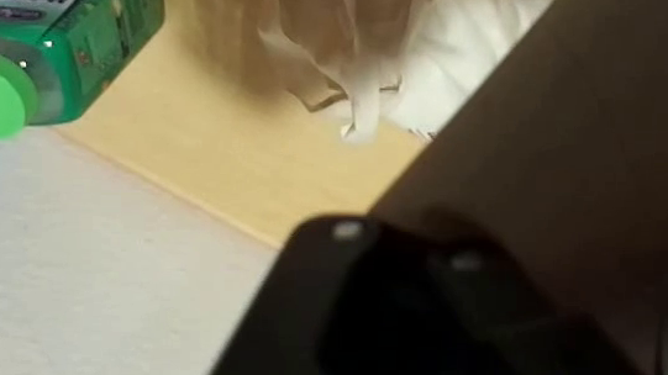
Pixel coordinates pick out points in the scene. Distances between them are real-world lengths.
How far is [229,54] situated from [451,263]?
0.708 meters

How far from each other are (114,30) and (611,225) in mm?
627

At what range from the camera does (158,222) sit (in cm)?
90.7

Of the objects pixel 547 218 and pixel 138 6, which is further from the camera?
pixel 138 6

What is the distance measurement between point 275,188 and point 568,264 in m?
0.772

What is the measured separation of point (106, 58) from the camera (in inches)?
27.75

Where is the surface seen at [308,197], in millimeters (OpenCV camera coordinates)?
(-22, 9, 889)

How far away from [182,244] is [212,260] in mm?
32

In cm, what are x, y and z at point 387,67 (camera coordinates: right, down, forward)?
(3.7, -8.3, 62.4)

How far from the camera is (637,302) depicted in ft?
0.335

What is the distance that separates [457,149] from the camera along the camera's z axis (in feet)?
0.440

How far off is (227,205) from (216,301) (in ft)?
0.319

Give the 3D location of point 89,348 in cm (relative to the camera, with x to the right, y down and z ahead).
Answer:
(-19.1, 12.7, 79.5)

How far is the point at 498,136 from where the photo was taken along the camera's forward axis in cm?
13.2

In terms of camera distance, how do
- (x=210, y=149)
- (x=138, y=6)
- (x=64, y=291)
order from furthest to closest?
(x=210, y=149) > (x=64, y=291) > (x=138, y=6)

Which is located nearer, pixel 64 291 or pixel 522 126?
pixel 522 126

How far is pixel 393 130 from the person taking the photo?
81.6 cm

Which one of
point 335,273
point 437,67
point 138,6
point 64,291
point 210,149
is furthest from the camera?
point 210,149

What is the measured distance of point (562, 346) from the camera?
0.099m

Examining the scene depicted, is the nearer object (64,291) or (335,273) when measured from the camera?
(335,273)

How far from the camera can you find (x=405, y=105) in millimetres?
641

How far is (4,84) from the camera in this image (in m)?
0.626

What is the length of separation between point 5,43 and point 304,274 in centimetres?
56.7
